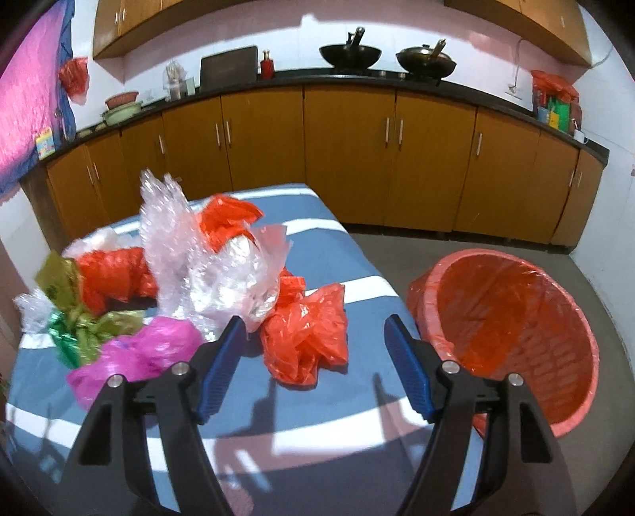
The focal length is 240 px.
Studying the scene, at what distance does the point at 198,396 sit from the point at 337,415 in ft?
0.390

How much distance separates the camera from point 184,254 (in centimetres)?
19.2

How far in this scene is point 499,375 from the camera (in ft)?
1.011

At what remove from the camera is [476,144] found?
32.76 inches

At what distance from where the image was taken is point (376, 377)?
0.168m

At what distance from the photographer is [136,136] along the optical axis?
3.246 ft

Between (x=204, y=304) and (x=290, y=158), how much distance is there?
39.41 inches

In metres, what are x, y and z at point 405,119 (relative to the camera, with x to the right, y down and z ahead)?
(0.372, -0.579, 0.845)

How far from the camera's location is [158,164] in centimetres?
109.4

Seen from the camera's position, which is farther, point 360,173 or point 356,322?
point 360,173

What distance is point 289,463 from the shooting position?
0.381ft

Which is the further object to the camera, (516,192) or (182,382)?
(516,192)

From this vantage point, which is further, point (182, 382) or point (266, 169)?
point (266, 169)

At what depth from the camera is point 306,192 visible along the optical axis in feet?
1.452

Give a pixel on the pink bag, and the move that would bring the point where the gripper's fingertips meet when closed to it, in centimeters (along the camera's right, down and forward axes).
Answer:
(131,357), offset (-11.5, 2.4, -2.0)

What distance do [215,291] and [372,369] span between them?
13.1 cm

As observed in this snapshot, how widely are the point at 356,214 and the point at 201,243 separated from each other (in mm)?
1026

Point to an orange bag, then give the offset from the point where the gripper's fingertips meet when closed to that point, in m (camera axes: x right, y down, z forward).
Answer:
(306, 341), offset (-0.008, 0.018, 0.024)

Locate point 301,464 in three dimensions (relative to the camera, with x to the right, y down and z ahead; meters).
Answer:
(-0.009, 0.132, 0.116)
